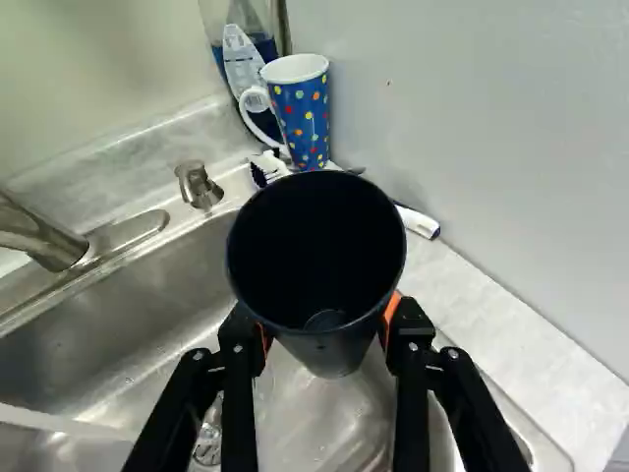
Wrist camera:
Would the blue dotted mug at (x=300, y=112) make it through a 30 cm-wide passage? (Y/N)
Y
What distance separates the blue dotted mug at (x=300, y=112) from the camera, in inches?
Approximately 12.2 in
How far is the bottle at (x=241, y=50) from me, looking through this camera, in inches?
Approximately 12.1 in
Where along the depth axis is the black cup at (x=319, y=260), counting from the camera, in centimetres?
Approximately 16.8 cm
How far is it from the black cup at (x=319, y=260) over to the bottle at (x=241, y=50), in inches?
Approximately 12.6 in
